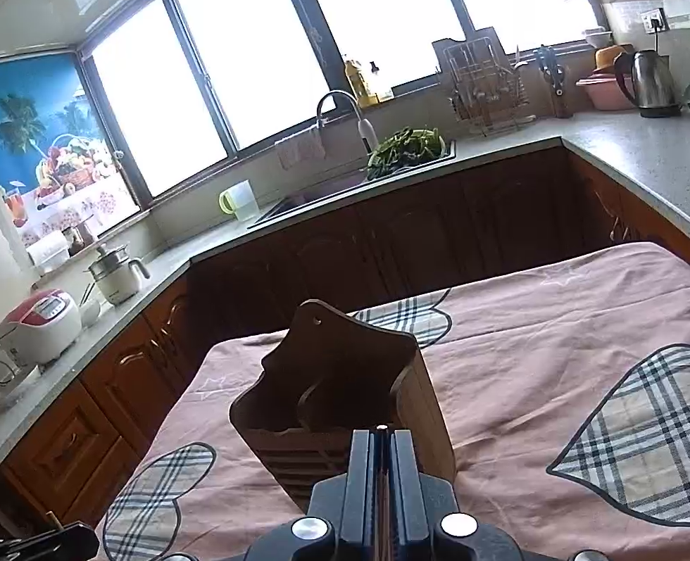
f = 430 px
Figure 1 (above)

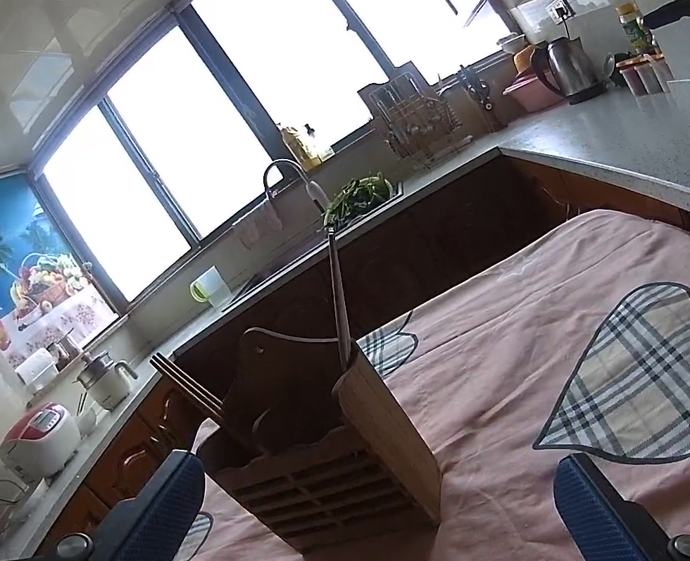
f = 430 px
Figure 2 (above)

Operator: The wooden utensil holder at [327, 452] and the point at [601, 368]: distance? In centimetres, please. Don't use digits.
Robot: Twenty-three centimetres
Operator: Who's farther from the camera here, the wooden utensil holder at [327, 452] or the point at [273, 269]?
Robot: The point at [273, 269]
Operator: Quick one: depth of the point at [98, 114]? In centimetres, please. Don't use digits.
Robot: Two hundred four centimetres
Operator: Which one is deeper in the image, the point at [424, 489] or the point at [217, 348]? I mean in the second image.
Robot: The point at [217, 348]
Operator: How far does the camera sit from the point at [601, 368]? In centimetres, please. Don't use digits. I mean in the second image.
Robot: Thirty centimetres
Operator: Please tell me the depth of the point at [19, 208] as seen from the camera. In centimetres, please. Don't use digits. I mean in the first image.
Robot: One hundred fifty-five centimetres
